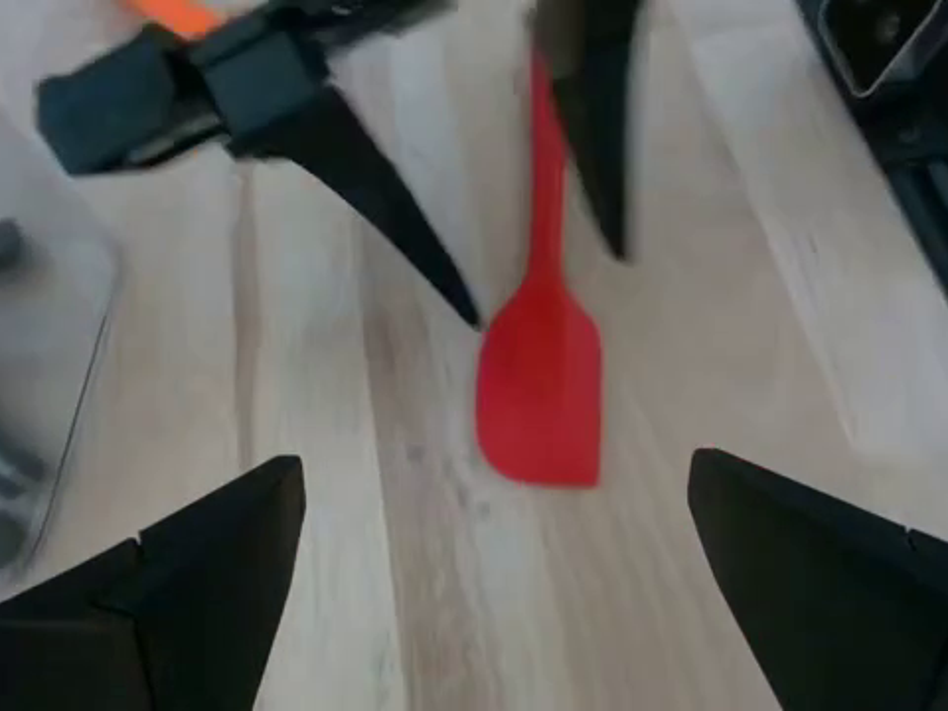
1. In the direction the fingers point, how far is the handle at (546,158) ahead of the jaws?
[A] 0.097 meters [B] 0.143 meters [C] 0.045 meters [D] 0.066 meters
B
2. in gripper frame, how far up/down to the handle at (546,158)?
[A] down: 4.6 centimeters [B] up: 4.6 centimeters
B
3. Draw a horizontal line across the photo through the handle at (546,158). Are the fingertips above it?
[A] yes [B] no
B
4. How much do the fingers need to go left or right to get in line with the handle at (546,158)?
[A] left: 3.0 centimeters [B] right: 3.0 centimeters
B
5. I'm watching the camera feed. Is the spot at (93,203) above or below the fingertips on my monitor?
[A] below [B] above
B
